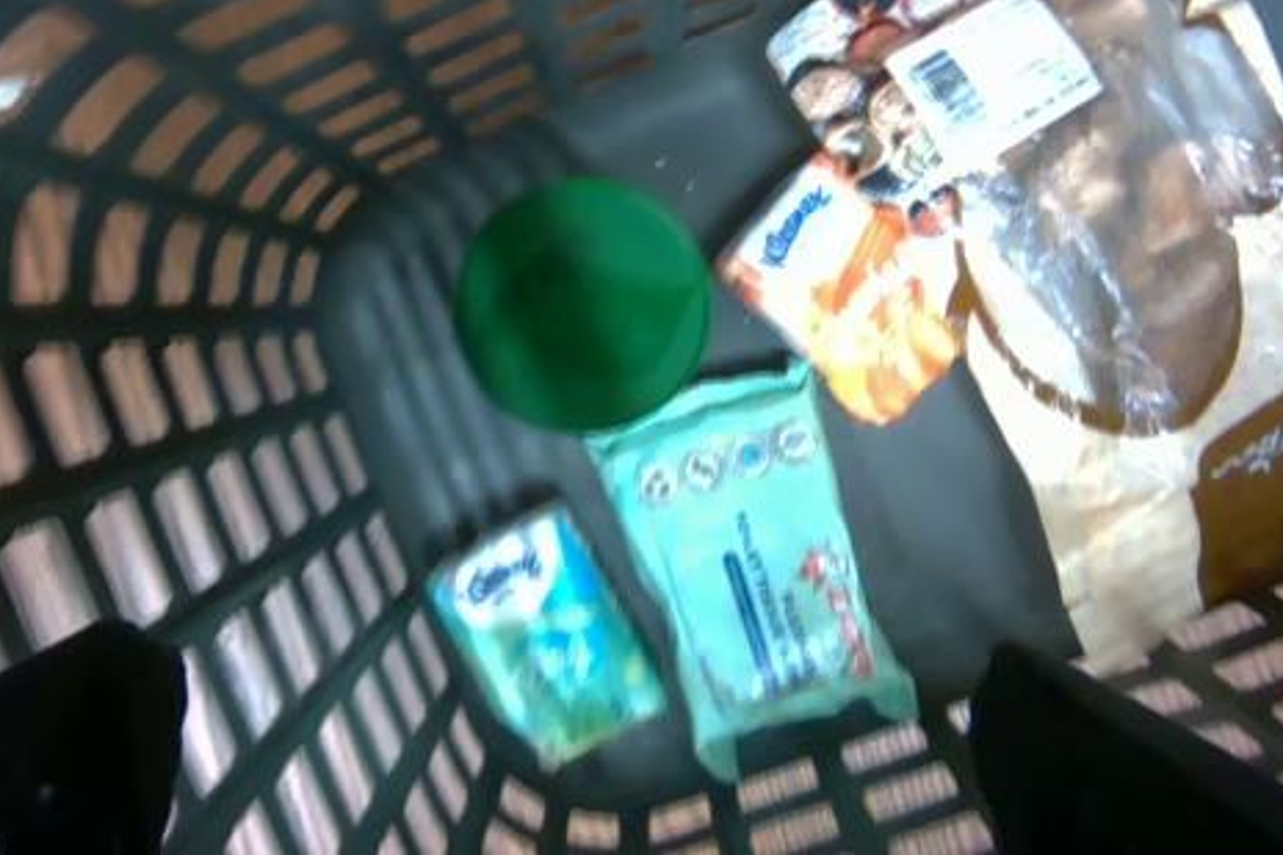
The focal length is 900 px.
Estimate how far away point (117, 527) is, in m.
0.18
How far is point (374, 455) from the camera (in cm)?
30.8
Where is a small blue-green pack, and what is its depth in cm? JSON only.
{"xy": [546, 626], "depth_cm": 28.9}
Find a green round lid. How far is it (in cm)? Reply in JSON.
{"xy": [582, 305], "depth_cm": 22.5}
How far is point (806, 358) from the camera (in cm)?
28.6
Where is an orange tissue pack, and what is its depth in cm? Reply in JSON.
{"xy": [841, 286], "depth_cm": 27.3}
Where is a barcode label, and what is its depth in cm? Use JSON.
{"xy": [988, 59], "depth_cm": 25.4}
